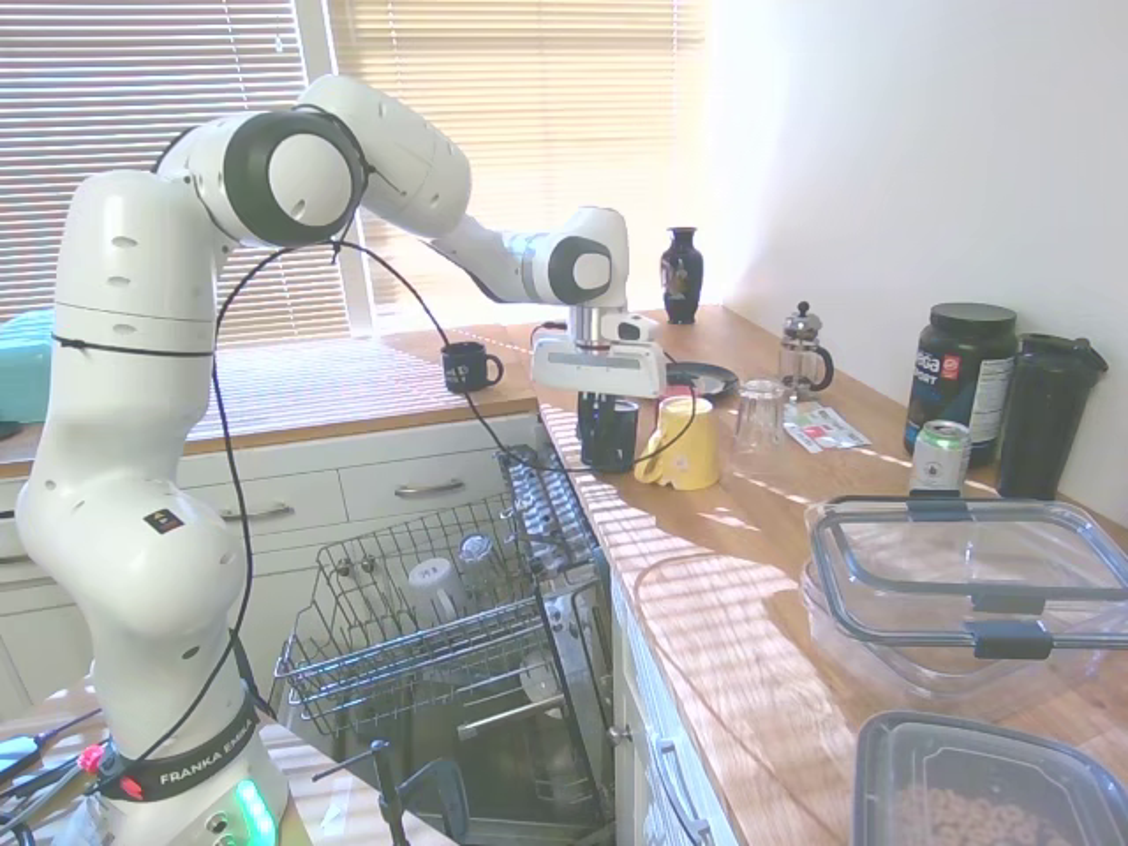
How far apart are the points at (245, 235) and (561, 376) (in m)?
0.515
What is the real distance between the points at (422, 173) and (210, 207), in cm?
19.5
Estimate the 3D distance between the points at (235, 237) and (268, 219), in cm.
7.5
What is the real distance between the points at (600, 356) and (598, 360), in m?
0.006
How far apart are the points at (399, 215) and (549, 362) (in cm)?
37.1
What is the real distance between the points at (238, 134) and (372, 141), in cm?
13.4
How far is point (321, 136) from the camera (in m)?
0.543
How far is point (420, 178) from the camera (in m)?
0.669
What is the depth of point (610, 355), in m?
0.970
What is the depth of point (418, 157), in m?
0.660
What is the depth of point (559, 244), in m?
0.848
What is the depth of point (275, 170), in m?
0.519
